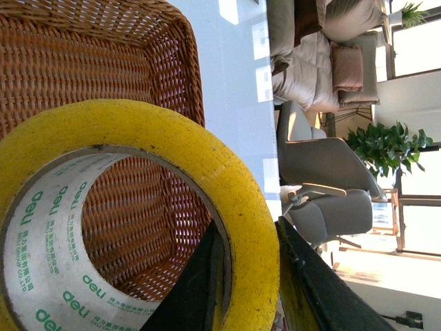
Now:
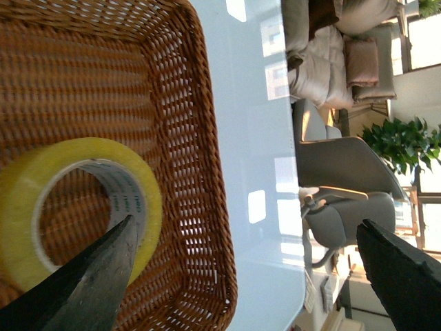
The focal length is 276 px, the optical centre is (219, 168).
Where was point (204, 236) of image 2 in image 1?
[191, 210]
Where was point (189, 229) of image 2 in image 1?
[179, 204]
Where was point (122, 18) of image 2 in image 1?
[130, 27]
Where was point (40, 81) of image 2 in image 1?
[67, 76]
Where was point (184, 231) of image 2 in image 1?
[174, 205]
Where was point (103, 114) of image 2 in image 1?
hidden
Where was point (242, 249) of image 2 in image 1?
hidden
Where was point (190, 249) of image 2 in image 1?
[179, 222]
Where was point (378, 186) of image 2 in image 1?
[357, 184]
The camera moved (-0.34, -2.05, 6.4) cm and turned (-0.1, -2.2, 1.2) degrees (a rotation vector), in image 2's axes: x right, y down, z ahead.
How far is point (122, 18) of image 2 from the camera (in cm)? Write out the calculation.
Same point in image 1: (130, 27)
Lens distortion: small
Without the rotation = (130, 27) rotated by (0.1, 2.2, -1.2) degrees = (139, 30)
Disparity in x = 139 − 122 = 17 px
Pixels from centre = 139 − 219 = -80 px
Depth = (focal length × move right − pixels from centre × move ahead) / disparity = (276 × (-0.34) − (-80) × 6.4) / 17 = (-93.84 − (-512)) / 17 = 418.16 / 17 = 24.6 cm
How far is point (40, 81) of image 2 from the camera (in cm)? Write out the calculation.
Same point in image 1: (67, 76)
Lens distortion: small
Without the rotation = (67, 76) rotated by (0.1, 2.2, -1.2) degrees = (79, 80)
Disparity in x = 79 − 40 = 39 px
Pixels from centre = 79 − 219 = -140 px
Depth = (focal length × move right − pixels from centre × move ahead) / disparity = (276 × (-0.34) − (-140) × 6.4) / 39 = (-93.84 − (-896)) / 39 = 802.16 / 39 = 20.6 cm
